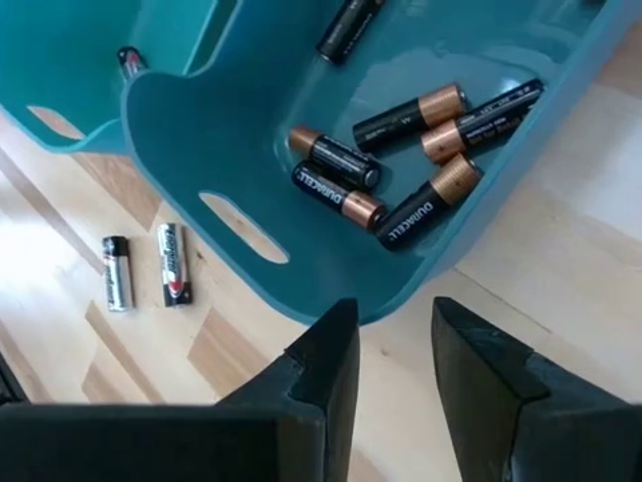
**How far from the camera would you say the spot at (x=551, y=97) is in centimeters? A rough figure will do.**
In this image, the depth of the spot at (x=551, y=97) is roughly 10 cm.

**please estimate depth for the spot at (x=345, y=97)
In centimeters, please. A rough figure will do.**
The estimated depth of the spot at (x=345, y=97) from the camera is 21 cm.

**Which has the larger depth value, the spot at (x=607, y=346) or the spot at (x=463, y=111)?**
Of the spot at (x=607, y=346) and the spot at (x=463, y=111), the one with the larger depth is the spot at (x=463, y=111).

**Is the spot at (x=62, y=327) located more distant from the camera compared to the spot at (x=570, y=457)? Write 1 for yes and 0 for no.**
1

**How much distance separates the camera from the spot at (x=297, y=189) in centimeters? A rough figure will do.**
The spot at (x=297, y=189) is at a depth of 22 cm.

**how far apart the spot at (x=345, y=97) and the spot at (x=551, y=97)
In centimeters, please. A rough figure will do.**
Measured point to point, the spot at (x=345, y=97) and the spot at (x=551, y=97) are 12 cm apart.

